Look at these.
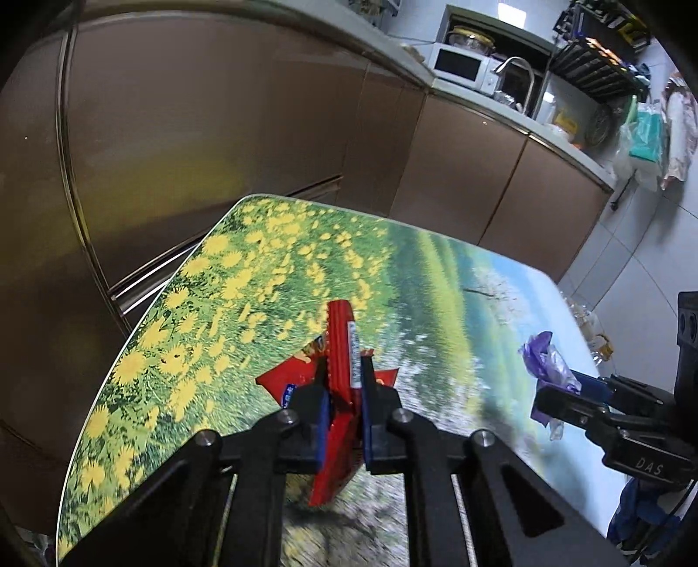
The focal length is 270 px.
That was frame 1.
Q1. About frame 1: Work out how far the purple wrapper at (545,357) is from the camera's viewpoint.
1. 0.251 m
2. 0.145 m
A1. 2

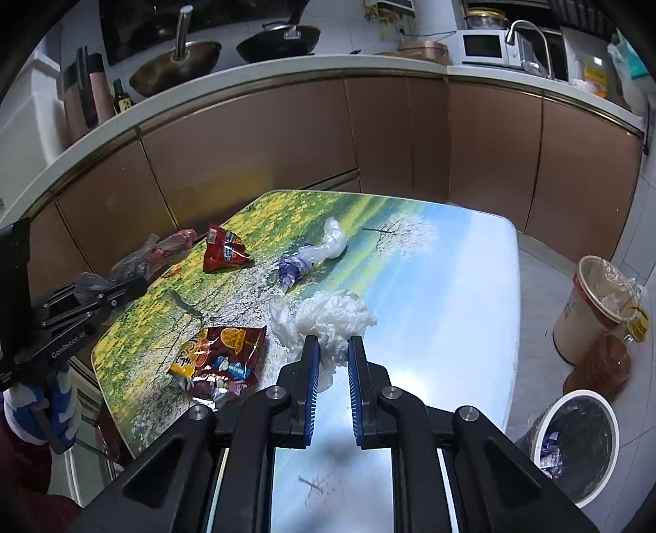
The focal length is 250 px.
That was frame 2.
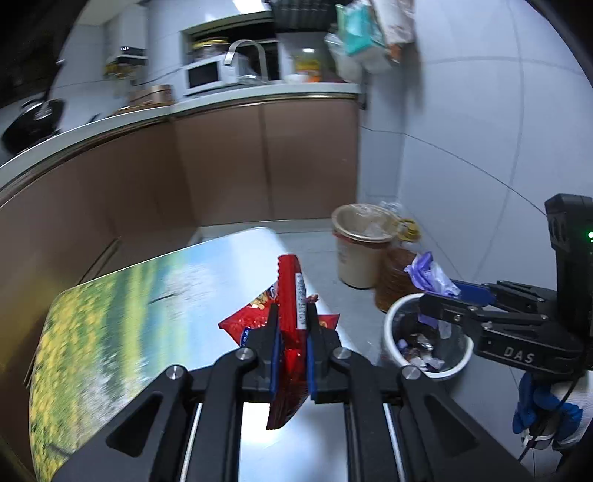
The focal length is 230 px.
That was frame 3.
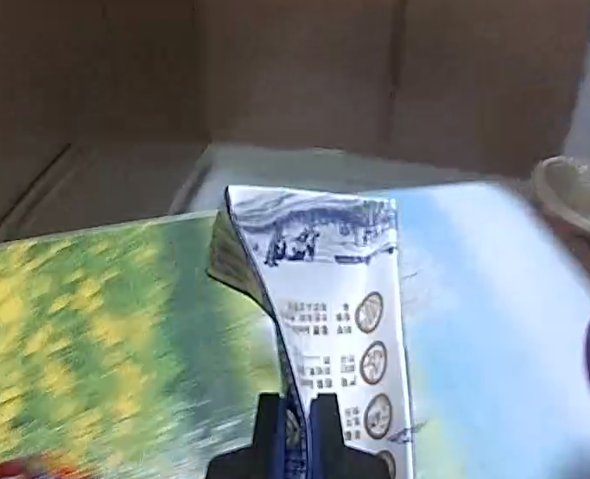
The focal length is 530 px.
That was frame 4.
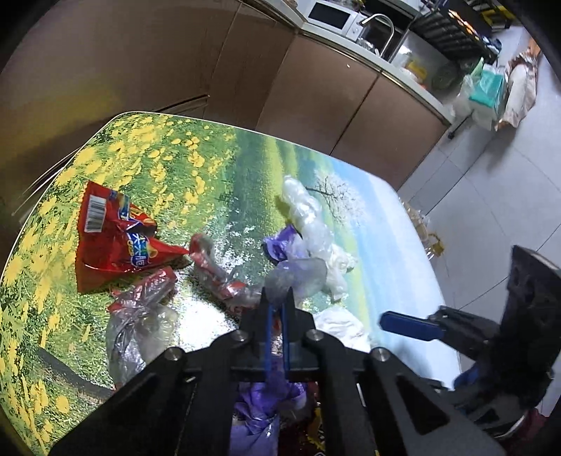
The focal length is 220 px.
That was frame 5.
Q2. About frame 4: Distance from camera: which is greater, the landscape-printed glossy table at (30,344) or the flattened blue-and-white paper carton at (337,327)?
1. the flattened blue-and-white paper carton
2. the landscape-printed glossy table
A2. 2

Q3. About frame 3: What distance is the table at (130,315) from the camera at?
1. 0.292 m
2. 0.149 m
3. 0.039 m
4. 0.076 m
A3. 1

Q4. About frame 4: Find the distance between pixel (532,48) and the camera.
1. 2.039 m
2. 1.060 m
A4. 2

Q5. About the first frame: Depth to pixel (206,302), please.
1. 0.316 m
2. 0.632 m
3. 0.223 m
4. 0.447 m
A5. 3

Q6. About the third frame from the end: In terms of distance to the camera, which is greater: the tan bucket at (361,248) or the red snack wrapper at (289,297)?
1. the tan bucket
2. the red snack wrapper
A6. 1

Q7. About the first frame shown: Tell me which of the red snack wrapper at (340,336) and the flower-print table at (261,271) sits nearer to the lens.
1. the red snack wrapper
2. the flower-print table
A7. 1

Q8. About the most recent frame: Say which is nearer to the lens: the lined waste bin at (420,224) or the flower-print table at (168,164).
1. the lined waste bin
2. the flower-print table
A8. 2

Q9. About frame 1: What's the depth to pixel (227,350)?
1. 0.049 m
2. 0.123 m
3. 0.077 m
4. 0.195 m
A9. 4

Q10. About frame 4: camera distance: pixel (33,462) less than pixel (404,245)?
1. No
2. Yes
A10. 2

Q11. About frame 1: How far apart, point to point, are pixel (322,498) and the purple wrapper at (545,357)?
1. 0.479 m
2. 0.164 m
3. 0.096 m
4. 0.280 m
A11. 2

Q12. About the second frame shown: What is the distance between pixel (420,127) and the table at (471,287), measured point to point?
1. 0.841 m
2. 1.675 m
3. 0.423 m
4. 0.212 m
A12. 1

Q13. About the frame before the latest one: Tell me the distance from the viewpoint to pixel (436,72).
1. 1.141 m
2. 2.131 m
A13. 1

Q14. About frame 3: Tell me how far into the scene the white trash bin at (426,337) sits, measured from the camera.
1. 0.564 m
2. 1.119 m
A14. 1

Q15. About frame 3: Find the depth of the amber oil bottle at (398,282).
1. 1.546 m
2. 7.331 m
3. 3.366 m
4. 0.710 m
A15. 4

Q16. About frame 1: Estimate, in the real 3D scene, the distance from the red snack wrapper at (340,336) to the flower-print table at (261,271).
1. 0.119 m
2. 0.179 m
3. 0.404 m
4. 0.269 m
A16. 2

